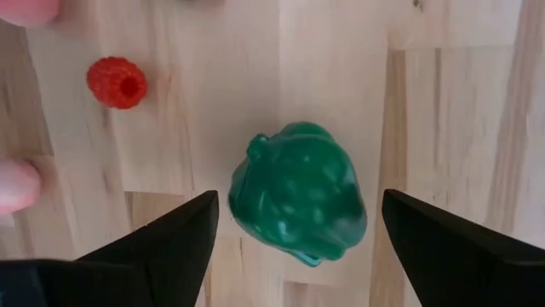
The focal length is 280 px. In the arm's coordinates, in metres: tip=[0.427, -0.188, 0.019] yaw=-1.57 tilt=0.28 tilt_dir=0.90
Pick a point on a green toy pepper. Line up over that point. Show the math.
Green toy pepper: at (298, 200)
Going straight down, the gripper lands at: (304, 200)
Gap right in the picture ~ 0.000 m
Gap up in the picture ~ 0.008 m
Picture right, in the arm's axes = (cos(yaw), sin(yaw)) = (cos(-1.57), sin(-1.57)) = (0.001, -1.000)
Picture up, in the arm's axes = (-sin(yaw), cos(yaw)) = (1.000, 0.001)
Move = gap right * picture right + gap up * picture up = 0.000 * (0.001, -1.000) + 0.008 * (1.000, 0.001) = (0.008, 0.000) m
New position = tip + move = (0.427, -0.188) + (0.008, 0.000) = (0.435, -0.188) m
Distance to move = sqrt(0.008**2 + 0.000**2) = 0.008 m
Lined up to begin with (within 0.02 m)? 0.008 < 0.02, so yes
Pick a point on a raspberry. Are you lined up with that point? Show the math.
Raspberry: at (117, 83)
Going straight down, the gripper lands at: (304, 200)
Gap right in the picture ~ -0.082 m
Gap up in the picture ~ 0.047 m
Picture right, in the arm's axes = (cos(yaw), sin(yaw)) = (cos(-1.57), sin(-1.57)) = (0.001, -1.000)
Picture up, in the arm's axes = (-sin(yaw), cos(yaw)) = (1.000, 0.001)
Move = gap right * picture right + gap up * picture up = -0.082 * (0.001, -1.000) + 0.047 * (1.000, 0.001) = (0.047, 0.082) m
New position = tip + move = (0.427, -0.188) + (0.047, 0.082) = (0.474, -0.106) m
Distance to move = sqrt(0.047**2 + 0.082**2) = 0.095 m
Lined up (within 0.02 m)? 0.095 >= 0.02, so no
